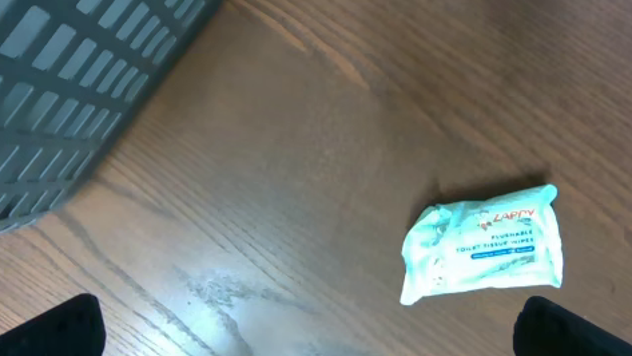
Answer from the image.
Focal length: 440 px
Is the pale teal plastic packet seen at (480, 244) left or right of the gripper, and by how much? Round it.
That's 14 centimetres to the right.
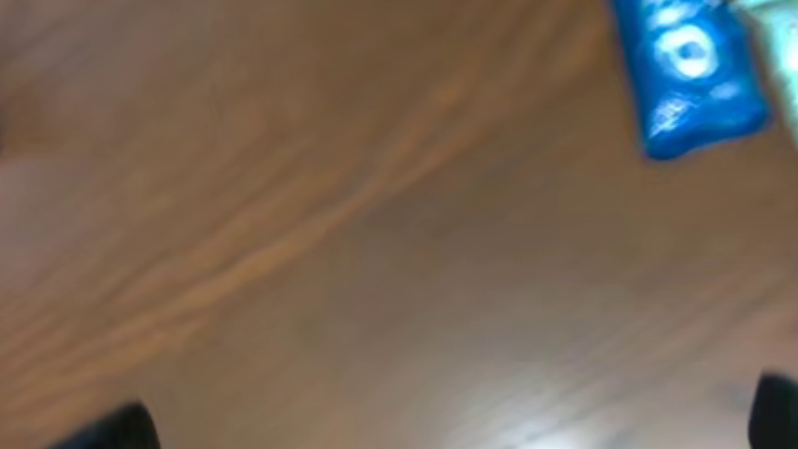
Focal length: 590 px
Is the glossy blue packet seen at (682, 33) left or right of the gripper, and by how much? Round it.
That's 12 centimetres to the right.
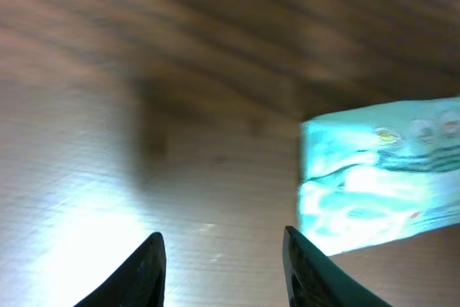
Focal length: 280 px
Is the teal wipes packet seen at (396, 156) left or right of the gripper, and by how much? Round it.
That's 8 centimetres to the right.
